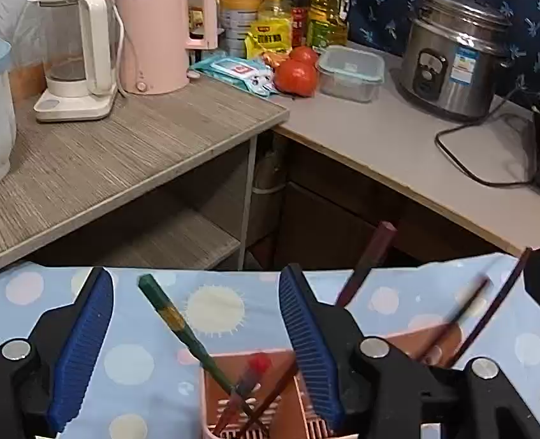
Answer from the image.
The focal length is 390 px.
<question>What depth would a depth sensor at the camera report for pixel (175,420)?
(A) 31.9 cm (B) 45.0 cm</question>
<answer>A</answer>
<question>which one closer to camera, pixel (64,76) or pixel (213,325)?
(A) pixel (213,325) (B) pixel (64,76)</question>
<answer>A</answer>
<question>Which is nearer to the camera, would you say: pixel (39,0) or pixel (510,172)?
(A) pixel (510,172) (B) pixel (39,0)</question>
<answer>B</answer>
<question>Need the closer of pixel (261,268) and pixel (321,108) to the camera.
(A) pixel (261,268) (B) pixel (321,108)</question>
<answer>B</answer>
